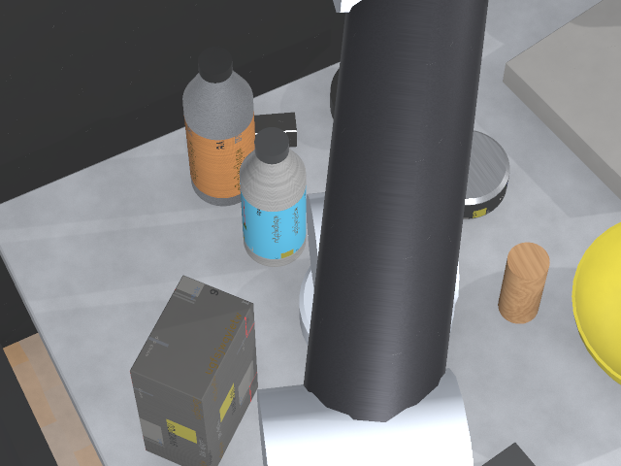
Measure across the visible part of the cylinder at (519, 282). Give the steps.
Real size ≈ 3.6 cm
Endpoints: (504, 278), (543, 288)
Size in pixels = √((543 − 504)² + (288 − 278)²) = 40 px
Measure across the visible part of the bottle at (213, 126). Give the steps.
Real size ≈ 6.1 cm
Endpoints: (185, 128), (253, 124)
Size in pixels = √((253 − 185)² + (128 − 124)²) = 68 px
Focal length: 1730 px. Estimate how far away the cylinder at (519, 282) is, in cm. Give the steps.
Depth = focal length × real size ÷ size in pixels = 1730 × 3.6 ÷ 40 = 155.7 cm
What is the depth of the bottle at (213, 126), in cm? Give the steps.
Depth = focal length × real size ÷ size in pixels = 1730 × 6.1 ÷ 68 = 155.2 cm
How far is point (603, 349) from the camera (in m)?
1.557
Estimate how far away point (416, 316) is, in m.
0.993
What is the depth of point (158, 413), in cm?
143.6
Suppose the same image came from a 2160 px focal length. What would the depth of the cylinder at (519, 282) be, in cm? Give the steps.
Depth = focal length × real size ÷ size in pixels = 2160 × 3.6 ÷ 40 = 194.4 cm
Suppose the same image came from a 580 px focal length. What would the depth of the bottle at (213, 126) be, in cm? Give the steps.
Depth = focal length × real size ÷ size in pixels = 580 × 6.1 ÷ 68 = 52.0 cm
